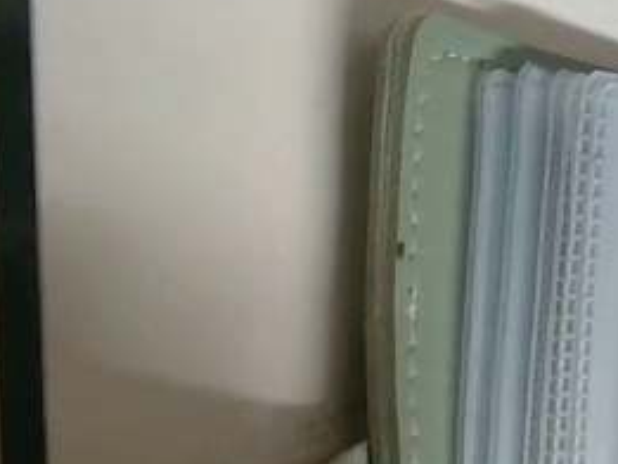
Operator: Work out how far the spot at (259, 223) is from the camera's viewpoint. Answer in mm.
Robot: Around 86 mm.
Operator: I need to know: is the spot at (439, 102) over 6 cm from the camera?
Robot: Yes.
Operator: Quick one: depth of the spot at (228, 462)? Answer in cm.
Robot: Around 8.4 cm.
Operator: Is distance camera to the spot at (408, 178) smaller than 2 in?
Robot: No.
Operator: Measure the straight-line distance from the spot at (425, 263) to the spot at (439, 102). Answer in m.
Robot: Around 0.016 m.
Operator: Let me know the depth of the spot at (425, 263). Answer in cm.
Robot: Around 9.1 cm.
